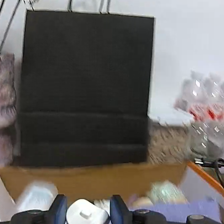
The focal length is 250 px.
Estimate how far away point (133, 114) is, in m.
0.49
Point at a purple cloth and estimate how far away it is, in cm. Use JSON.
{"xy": [178, 210], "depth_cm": 28.2}
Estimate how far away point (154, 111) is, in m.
0.55
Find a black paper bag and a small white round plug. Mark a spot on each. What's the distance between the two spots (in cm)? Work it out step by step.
Black paper bag: pixel (86, 86), depth ≈ 46.9 cm
Small white round plug: pixel (86, 218), depth ≈ 14.1 cm
Difference across the image ≈ 14.7 cm
Depth difference = 46.9 − 14.1 = 32.8 cm
Straight-line distance = √(difference across the image² + depth difference²) = √(14.7² + 32.8²) = 35.9 cm
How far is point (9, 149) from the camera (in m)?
0.52
